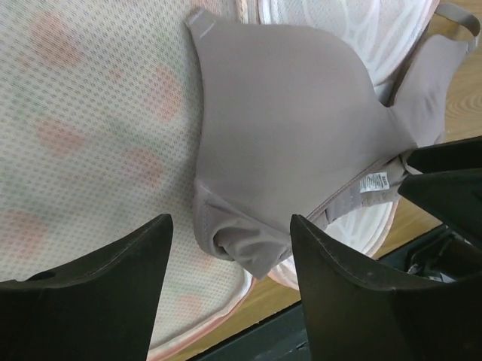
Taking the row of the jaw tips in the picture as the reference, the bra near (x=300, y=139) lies above it.
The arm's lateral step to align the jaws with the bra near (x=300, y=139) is 0.043 metres right.
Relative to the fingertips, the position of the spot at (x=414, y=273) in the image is lower.
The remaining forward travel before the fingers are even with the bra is 0.062 metres.
